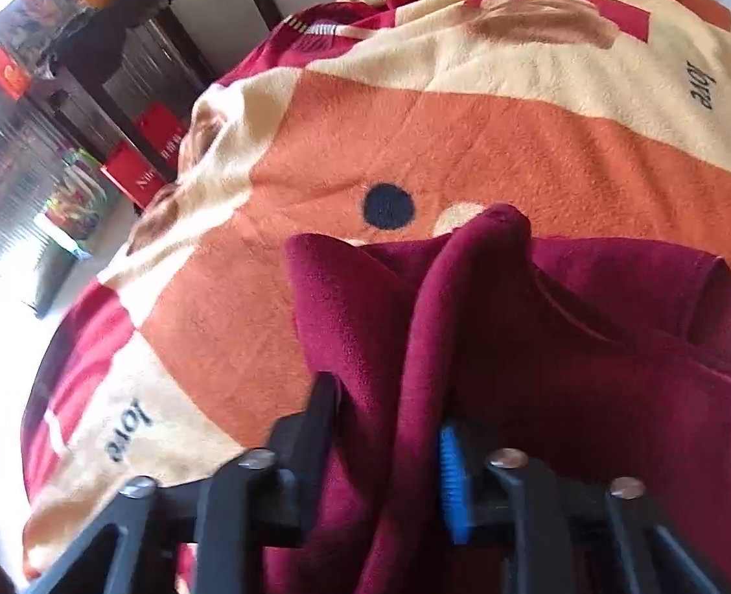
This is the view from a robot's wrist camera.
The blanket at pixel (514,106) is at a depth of 192mm.
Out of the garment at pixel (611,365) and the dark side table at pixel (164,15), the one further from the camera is the dark side table.
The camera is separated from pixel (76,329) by 316mm.
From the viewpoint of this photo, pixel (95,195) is 1572mm away.
